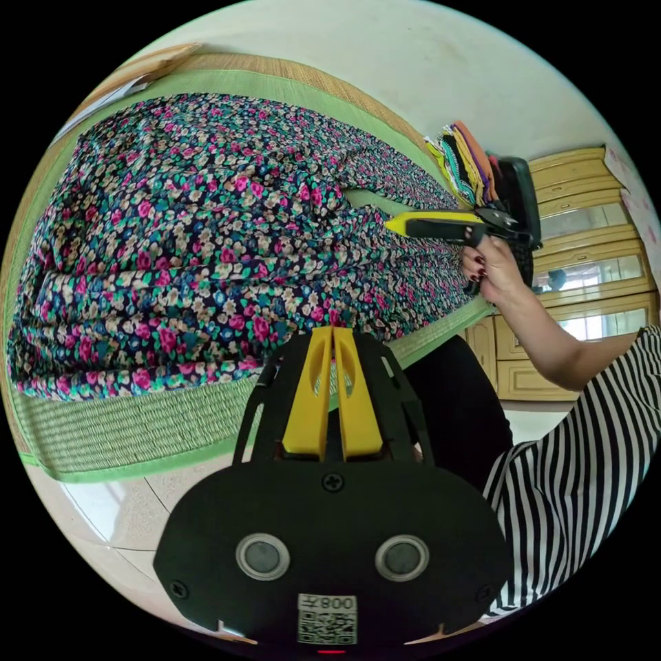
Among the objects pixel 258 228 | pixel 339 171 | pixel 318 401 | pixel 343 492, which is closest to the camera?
pixel 343 492

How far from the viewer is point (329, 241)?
21.0 centimetres

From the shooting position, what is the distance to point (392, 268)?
277 mm

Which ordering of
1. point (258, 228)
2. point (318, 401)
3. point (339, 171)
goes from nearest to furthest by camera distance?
point (318, 401)
point (258, 228)
point (339, 171)

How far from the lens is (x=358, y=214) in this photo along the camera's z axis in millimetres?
233

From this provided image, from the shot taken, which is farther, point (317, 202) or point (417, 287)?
point (417, 287)

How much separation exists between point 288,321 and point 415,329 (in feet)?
0.65

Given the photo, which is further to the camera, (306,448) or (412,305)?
(412,305)

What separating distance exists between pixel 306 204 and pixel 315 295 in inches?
4.53

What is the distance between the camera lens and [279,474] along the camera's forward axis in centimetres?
4.8

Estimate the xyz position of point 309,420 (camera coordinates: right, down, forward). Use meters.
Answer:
(-0.009, 0.032, 0.071)

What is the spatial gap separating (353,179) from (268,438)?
0.35 m

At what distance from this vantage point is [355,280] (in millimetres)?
231

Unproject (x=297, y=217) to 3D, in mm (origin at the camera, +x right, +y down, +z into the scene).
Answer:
(-42, -136, 196)

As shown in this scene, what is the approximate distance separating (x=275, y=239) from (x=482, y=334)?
1743mm

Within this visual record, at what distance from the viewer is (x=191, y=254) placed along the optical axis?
140 mm

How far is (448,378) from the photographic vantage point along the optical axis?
0.35 meters

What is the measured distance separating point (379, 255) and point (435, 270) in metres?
0.18

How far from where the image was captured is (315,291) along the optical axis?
199 millimetres

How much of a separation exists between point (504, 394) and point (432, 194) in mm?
1710

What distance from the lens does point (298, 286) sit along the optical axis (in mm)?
189

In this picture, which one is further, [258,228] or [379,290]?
[379,290]

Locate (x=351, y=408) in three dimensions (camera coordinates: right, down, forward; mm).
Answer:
(7, 29, 75)
